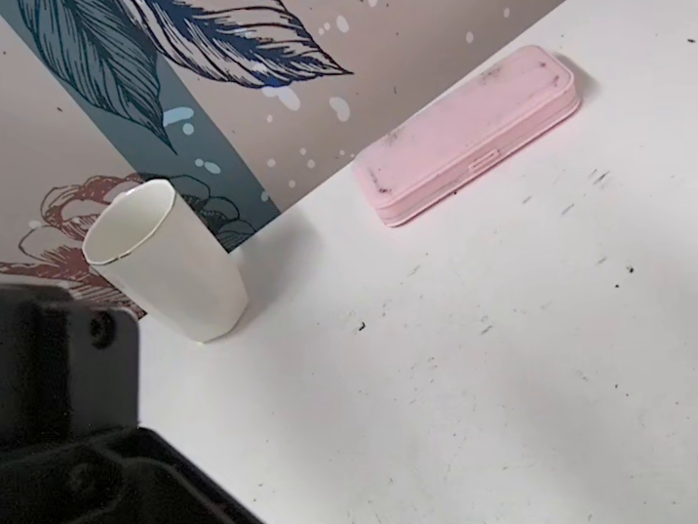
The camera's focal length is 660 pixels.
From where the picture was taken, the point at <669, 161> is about 48.4 centimeters away.
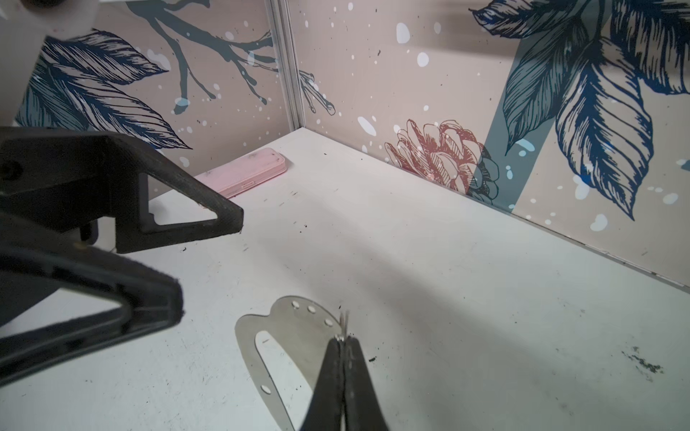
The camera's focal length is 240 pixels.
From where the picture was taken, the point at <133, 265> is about 7.4 centimeters away.
